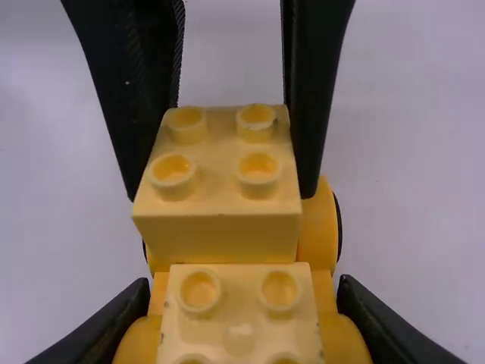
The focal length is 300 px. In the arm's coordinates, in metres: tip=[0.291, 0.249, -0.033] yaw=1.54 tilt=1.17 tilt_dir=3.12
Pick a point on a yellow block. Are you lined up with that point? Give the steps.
Yellow block: pixel (319, 234)
Spot straight below the gripper: (245, 294)
Error right in the picture ≈ 0.021 m
Error up in the picture ≈ 0.009 m
Picture right, in the arm's axes = (cos(yaw), sin(yaw)) = (cos(1.54), sin(1.54)) = (0.031, 1.000)
Picture up, in the arm's axes = (-sin(yaw), cos(yaw)) = (-1.000, 0.031)
Move = error right × picture right + error up × picture up = 0.021 × (0.031, 1.000) + 0.009 × (-1.000, 0.031) = (-0.008, 0.021) m
New position = tip + move = (0.291, 0.249) + (-0.008, 0.021) = (0.283, 0.270) m
Length of the move = √((-0.008)² + 0.021²) = 0.022 m
Lined up (within 0.02 m)? 0.022 ≥ 0.02, so no
